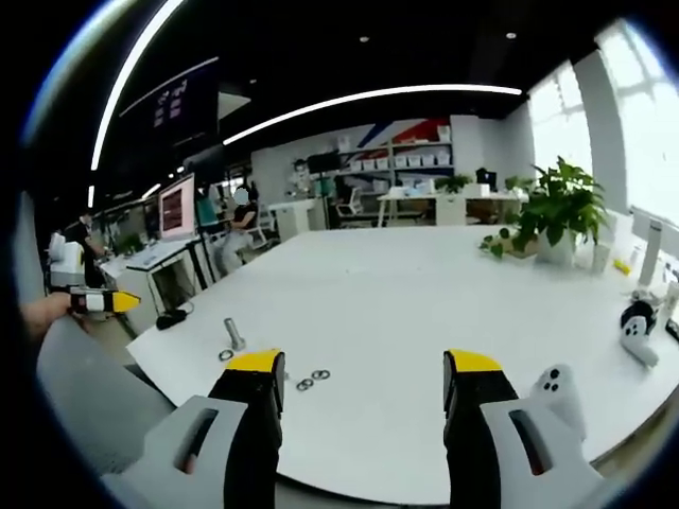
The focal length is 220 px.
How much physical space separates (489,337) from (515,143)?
534.9 centimetres

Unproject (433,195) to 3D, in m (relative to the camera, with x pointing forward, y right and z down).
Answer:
(3.006, 1.120, -0.823)

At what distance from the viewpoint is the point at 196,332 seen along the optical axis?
1.429 ft

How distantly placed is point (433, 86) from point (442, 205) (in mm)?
2797

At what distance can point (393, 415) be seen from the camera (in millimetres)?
236

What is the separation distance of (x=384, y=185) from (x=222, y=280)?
5248mm

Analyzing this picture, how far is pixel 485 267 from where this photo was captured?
613 mm

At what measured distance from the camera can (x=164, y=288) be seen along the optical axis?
1.670 m

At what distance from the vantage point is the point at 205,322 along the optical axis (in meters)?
0.479

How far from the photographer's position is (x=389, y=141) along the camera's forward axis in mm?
5235

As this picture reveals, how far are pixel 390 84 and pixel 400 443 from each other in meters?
5.023

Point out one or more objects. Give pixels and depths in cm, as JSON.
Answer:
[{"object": "stud", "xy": [232, 334], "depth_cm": 37.5}]

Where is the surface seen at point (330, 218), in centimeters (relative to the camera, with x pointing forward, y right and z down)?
(474.4, -52.1, -73.1)

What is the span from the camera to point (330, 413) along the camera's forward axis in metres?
0.248

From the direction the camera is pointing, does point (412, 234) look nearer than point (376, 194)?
Yes

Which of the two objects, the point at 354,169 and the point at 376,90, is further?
the point at 354,169

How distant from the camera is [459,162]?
476.4cm
